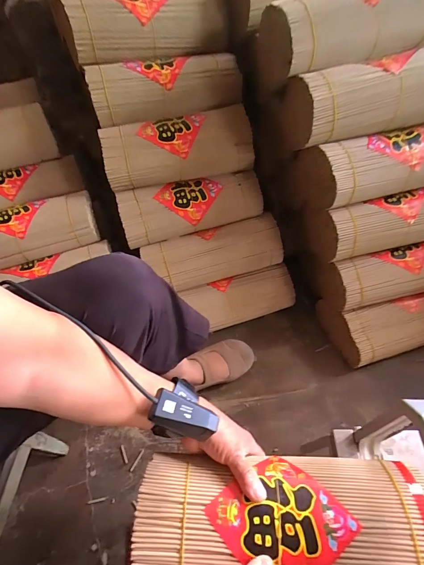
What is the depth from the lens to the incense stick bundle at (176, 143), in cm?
66.1
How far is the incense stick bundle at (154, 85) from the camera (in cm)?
64.9
